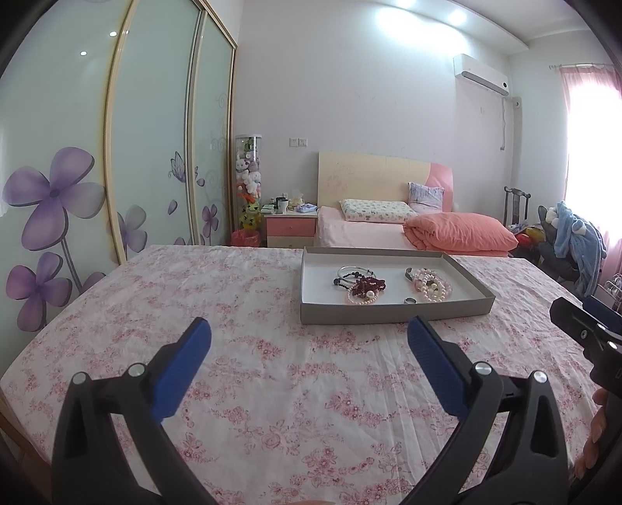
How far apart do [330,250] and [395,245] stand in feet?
3.64

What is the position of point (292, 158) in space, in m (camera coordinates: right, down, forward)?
(-0.174, -0.935, 2.217)

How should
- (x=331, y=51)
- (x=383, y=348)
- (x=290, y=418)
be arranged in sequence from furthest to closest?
(x=331, y=51) → (x=383, y=348) → (x=290, y=418)

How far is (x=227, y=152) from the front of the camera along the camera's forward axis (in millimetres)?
2108

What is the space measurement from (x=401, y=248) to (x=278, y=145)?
153.4cm

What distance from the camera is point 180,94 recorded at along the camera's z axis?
1.10 metres

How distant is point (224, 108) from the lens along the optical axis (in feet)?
6.08

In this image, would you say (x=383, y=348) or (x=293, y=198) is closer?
(x=383, y=348)

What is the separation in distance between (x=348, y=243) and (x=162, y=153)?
1.25 m

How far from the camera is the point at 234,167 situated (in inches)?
87.14

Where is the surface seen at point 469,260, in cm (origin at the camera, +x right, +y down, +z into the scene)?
(42.5, 1.9, 53.8)

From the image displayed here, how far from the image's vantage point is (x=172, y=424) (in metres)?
0.15

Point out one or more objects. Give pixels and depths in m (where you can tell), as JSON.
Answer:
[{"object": "pearl strand", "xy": [362, 298]}, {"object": "small silver ring", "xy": [410, 300]}, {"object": "silver bangle", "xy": [352, 271]}, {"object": "floral-covered table", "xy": [233, 369], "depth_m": 0.233}, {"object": "shallow grey tray", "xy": [393, 316], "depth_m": 0.308}, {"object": "bed", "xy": [389, 229], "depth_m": 1.771}]

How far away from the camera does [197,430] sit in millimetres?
154

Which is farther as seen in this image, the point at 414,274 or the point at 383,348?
the point at 414,274

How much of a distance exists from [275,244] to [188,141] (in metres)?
1.18

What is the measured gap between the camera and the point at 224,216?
2.20m

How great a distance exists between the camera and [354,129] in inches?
83.38
